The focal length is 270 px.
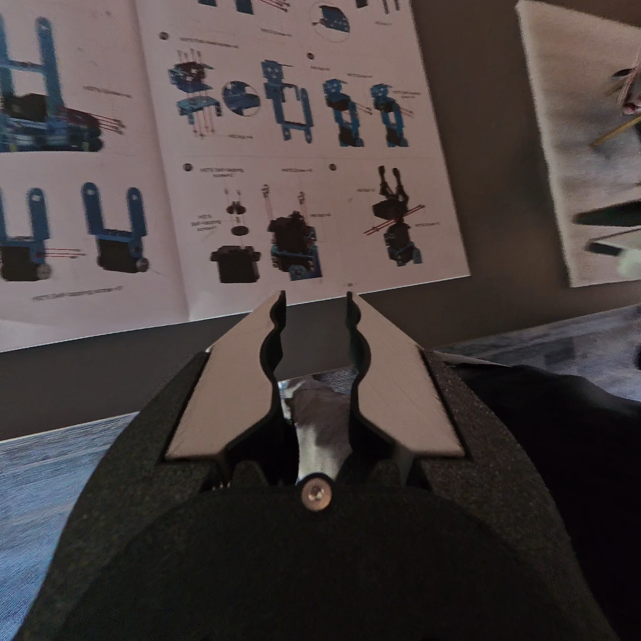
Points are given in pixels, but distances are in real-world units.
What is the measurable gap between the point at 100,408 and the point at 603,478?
0.903 feet

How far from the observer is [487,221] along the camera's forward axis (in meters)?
0.227

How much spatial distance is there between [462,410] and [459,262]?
17.6 cm

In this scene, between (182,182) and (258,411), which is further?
(182,182)

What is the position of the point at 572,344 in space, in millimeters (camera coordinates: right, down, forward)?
(1592, 149, 1702)

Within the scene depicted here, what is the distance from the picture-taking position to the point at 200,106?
17.0 cm

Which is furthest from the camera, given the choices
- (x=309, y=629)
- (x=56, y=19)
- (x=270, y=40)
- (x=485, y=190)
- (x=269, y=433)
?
(x=485, y=190)

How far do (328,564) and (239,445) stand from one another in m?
0.031

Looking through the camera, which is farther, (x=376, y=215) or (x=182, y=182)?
(x=376, y=215)

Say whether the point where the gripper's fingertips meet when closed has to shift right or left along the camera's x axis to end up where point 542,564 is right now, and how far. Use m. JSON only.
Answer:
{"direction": "right", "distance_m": 0.038}

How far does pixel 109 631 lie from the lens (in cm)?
3.7

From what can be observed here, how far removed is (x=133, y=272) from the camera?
0.151 m

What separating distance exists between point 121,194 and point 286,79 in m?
0.138

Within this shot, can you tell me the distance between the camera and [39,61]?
0.484 ft

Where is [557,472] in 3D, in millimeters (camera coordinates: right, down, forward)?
(138, 89, 157)

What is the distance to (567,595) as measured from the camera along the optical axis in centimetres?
4.3

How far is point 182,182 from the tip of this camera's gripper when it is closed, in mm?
110

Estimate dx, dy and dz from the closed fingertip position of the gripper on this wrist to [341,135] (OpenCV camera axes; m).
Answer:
(0.015, -0.122, 0.045)

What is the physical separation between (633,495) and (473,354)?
154.4 cm

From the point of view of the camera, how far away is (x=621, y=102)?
10.58 inches

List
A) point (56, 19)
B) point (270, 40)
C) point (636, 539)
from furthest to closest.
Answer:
point (270, 40)
point (56, 19)
point (636, 539)

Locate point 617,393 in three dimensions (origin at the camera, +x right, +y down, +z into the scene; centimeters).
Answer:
(194.4, 47.5, 176.0)

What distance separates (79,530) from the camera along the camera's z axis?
0.163 ft

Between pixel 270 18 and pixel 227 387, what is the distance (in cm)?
25.8

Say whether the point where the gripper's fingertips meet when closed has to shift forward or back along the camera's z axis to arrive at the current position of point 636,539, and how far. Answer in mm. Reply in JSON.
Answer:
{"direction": "back", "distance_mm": 23}

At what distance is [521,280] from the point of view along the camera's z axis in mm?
230
